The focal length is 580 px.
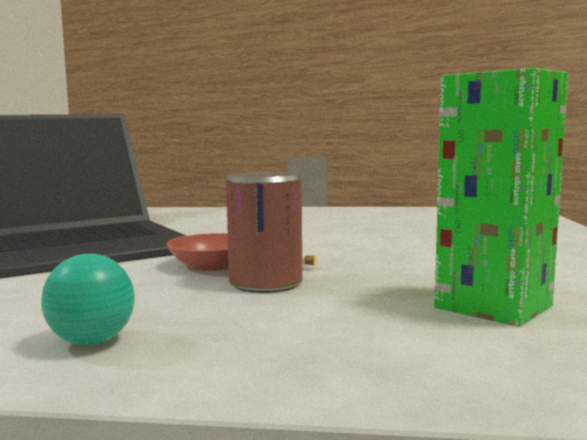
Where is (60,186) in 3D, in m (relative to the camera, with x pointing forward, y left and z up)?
(0.864, 0.355, 0.051)

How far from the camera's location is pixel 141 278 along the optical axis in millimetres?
606

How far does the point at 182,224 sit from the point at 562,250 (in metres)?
0.545

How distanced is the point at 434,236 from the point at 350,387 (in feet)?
1.626

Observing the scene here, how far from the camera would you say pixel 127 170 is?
927 mm

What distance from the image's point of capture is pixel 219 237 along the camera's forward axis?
27.51 inches

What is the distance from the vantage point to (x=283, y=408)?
32.8 centimetres

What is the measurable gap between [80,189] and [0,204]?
0.118 m

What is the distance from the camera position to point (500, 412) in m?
0.325

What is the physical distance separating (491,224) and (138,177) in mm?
626

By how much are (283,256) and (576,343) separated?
0.247 m

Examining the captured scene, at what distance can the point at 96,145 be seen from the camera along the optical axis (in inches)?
36.26

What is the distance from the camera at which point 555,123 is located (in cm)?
46.6

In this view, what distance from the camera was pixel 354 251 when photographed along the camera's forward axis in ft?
2.371

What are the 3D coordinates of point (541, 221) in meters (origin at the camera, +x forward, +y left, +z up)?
(0.466, -0.193, -0.001)

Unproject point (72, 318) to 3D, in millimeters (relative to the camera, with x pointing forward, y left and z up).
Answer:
(388, 151, -67)

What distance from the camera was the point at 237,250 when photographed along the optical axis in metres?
0.548

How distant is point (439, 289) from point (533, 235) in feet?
0.285
